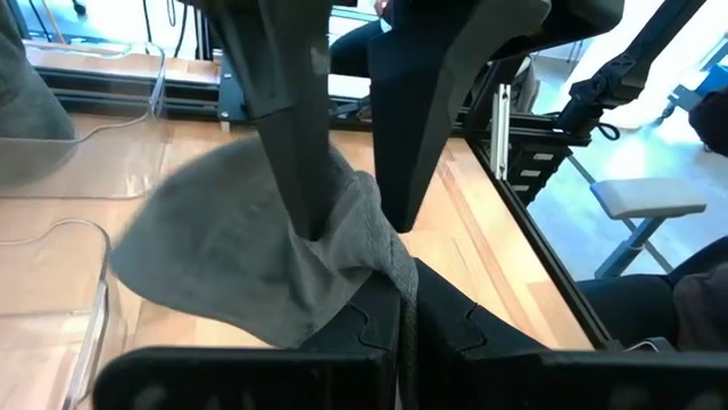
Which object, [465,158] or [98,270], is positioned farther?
[465,158]

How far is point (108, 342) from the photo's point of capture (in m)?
0.31

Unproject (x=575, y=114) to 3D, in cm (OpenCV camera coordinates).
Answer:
(41.3, -18.7, 72.5)

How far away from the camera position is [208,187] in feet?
0.50

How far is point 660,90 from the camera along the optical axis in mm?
2874

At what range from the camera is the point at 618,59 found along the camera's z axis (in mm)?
625

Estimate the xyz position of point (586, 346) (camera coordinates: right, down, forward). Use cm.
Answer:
(25.3, 15.9, 42.0)

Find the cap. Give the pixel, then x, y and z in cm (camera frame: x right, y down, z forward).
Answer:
(228, 238), at (-5.7, 1.2, 15.1)

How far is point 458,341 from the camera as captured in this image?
0.06 m

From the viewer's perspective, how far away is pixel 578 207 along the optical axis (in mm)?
2075

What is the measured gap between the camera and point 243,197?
5.92 inches

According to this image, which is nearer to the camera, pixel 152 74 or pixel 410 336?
pixel 410 336

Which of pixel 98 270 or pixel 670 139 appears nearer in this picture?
pixel 98 270

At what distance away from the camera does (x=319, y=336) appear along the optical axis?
0.200ft

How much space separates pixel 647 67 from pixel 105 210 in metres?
0.81

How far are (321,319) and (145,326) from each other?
0.886 feet

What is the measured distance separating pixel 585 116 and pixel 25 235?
0.87 m

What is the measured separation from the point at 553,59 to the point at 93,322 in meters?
4.28
